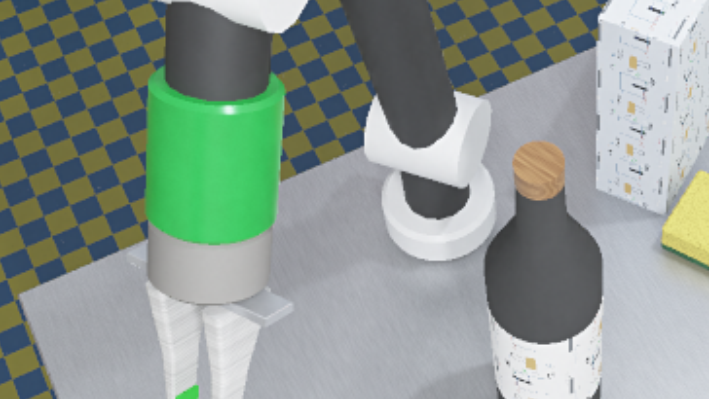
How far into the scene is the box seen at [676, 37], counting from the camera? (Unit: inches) 39.6
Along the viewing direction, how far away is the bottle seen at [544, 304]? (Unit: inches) 36.5
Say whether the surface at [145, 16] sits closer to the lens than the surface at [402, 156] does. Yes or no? No.
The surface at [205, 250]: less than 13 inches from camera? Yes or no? No.
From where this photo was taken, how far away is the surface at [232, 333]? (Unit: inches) 32.3
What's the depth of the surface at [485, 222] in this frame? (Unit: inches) 45.9
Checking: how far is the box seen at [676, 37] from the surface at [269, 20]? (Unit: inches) 14.9
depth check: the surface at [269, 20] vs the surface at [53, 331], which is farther surface at [53, 331]
